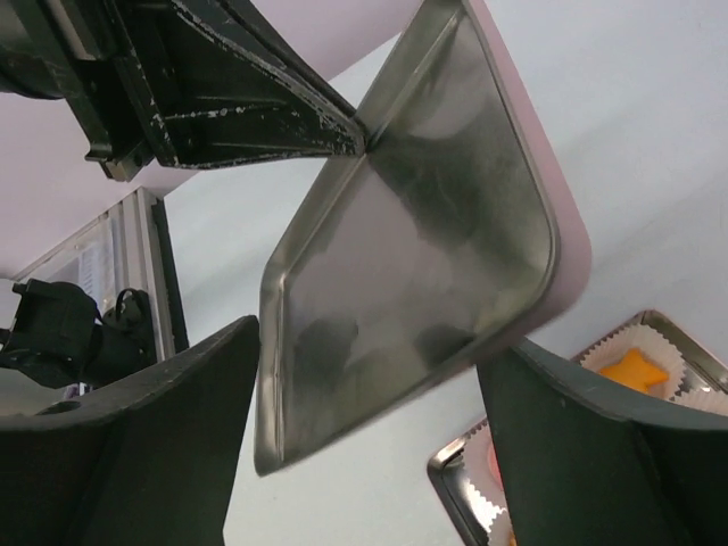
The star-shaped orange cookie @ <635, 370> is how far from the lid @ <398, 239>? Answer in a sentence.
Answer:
The straight-line distance between the lid @ <398, 239> and the star-shaped orange cookie @ <635, 370> is 23.8 centimetres.
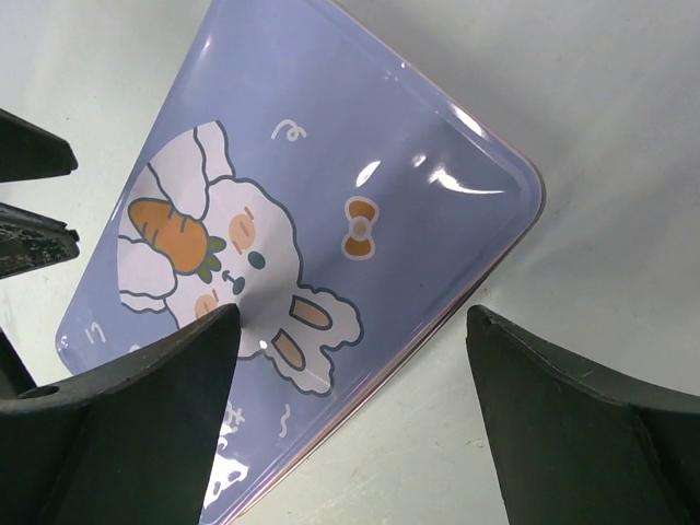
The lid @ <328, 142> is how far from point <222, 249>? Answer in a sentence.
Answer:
The straight-line distance between point <222, 249> and the lid @ <328, 142> is 5.7 centimetres.
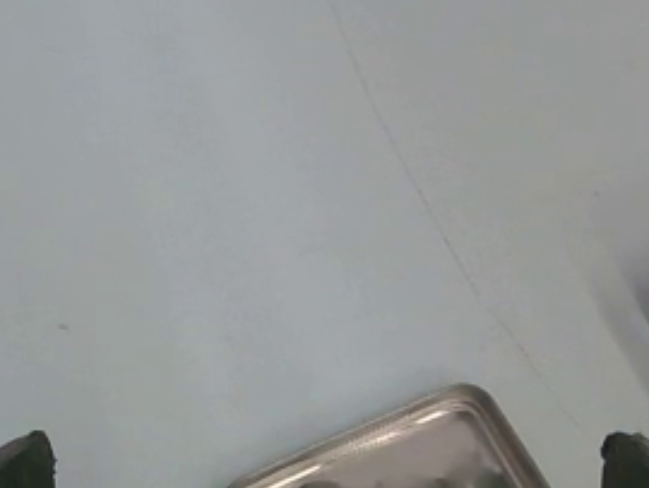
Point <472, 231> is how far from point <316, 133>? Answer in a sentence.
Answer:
The straight-line distance between point <316, 133> and point <472, 231> is 9.2 centimetres.
